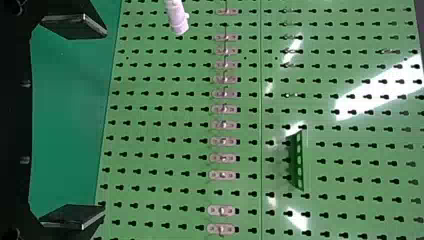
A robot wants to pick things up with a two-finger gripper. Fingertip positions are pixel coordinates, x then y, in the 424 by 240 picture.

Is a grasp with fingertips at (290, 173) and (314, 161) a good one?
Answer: Yes

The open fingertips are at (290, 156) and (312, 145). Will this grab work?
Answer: Yes

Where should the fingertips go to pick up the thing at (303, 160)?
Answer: [[291, 152], [312, 153]]

